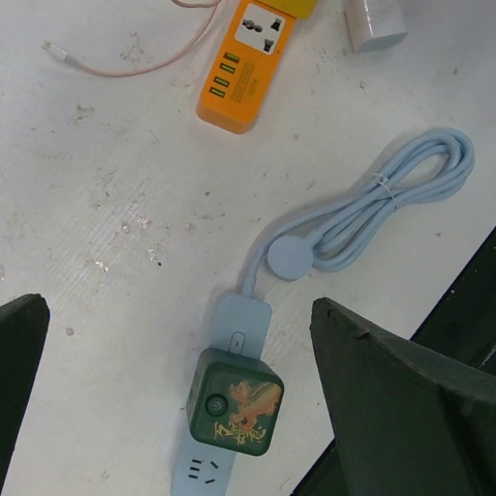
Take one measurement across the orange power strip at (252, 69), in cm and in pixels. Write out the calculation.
True size ≈ 4.8 cm
Endpoints: (217, 55), (272, 78)
Size in pixels = √((272 - 217)² + (78 - 55)²) = 60 px
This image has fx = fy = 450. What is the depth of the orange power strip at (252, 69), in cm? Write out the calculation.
Depth = focal length × true size / size in pixels = 450 × 4.8 / 60 = 36.0 cm
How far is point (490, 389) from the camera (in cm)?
7.3
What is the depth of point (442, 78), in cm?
40.4
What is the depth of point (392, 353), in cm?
9.2
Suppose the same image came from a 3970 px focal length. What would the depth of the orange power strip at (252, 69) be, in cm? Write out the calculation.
Depth = focal length × true size / size in pixels = 3970 × 4.8 / 60 = 317.6 cm
